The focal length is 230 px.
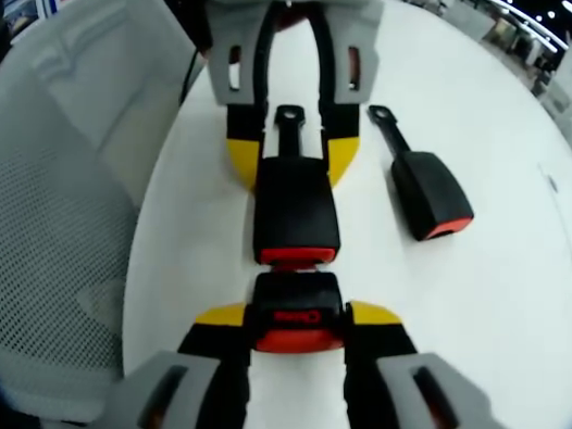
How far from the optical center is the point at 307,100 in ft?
0.740

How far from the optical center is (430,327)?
0.125 meters

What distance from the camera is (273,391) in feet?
0.359

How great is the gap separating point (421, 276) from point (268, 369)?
0.402 ft

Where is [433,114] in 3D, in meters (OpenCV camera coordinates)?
(0.191, -0.127, 0.232)

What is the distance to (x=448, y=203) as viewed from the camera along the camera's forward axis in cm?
13.6

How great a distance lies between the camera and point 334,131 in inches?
5.10

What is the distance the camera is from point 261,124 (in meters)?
0.127

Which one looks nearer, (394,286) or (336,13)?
(336,13)

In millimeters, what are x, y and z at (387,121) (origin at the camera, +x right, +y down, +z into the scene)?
(105, -95, 206)

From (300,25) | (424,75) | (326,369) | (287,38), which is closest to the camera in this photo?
(326,369)

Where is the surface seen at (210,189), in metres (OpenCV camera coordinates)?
(-0.059, -0.019, 0.172)

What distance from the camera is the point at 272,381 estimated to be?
113 mm

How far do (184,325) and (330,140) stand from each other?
0.491ft

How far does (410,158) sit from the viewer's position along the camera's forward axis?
16.2cm

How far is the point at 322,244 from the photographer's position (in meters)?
0.119

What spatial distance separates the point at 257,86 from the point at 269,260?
0.097 meters

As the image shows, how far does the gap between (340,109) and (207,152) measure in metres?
0.122

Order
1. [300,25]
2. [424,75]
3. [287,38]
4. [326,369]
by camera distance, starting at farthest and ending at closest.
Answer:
[300,25] > [287,38] > [424,75] > [326,369]

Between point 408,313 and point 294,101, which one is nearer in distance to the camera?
point 408,313

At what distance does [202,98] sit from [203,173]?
114 millimetres

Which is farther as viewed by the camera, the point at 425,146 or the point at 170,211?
the point at 425,146

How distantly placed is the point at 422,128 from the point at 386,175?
0.100 m
